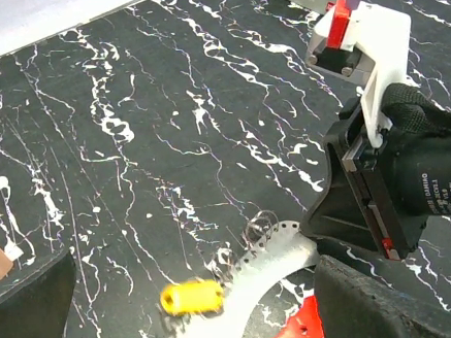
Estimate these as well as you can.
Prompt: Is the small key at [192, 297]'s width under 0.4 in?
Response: no

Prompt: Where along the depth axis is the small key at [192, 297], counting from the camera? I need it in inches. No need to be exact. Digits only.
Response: 12

